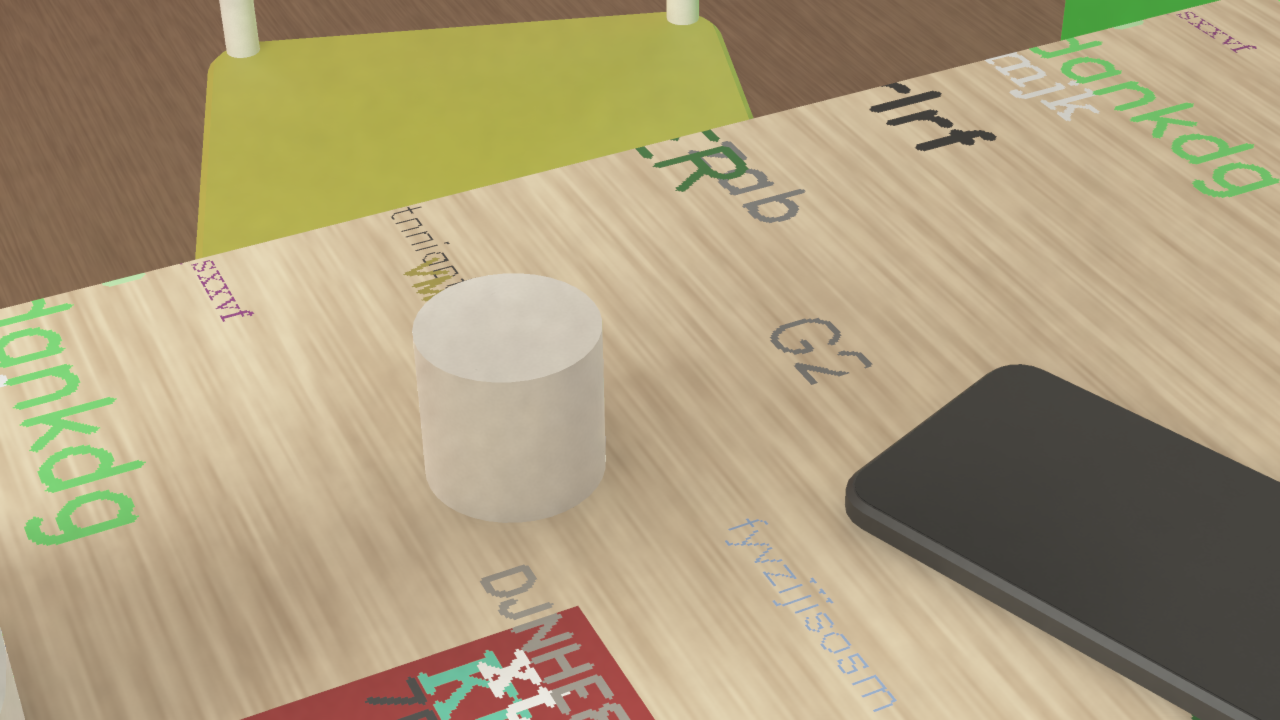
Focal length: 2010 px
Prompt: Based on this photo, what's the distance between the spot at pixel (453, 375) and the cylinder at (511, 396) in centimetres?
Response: About 1.4 centimeters.

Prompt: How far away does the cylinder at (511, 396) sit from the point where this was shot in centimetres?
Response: About 45.6 centimeters.

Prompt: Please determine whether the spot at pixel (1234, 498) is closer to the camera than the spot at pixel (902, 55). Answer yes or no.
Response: Yes.

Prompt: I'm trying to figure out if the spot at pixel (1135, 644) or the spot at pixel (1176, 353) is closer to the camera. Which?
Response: The spot at pixel (1135, 644).

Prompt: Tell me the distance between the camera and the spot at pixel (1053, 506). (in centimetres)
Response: About 46.9 centimeters.

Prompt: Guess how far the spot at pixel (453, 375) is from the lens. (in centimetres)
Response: About 45.7 centimeters.

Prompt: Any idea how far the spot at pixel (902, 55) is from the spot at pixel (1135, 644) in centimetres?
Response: About 231.1 centimeters.

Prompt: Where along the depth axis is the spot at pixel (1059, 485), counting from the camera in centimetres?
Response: About 47.5 centimeters.

